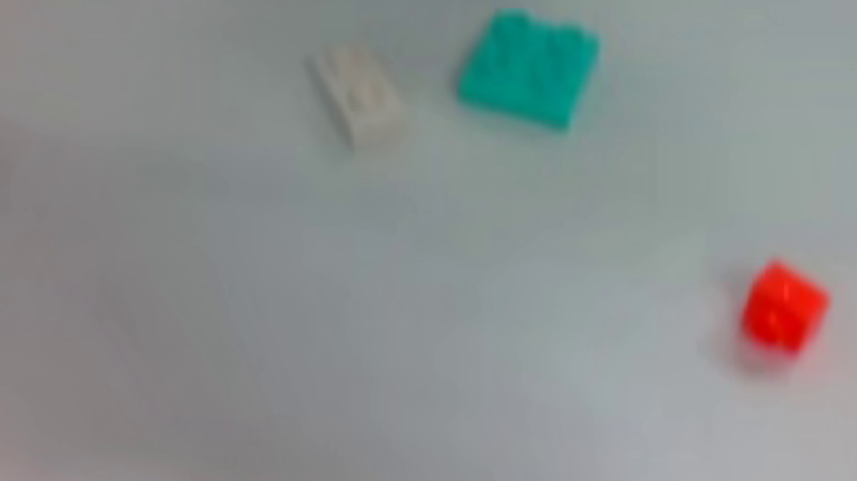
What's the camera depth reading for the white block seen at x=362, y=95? ~339 mm
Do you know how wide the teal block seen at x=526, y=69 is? ~33 mm
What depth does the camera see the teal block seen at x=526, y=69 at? ~347 mm
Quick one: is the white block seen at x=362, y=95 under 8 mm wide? no
